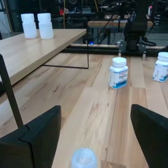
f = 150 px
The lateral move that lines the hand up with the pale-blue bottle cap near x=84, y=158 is 0.3 inches left.
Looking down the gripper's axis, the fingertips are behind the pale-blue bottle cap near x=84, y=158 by 1.9 inches.
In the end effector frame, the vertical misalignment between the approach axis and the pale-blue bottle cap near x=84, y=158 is 3.7 inches down.
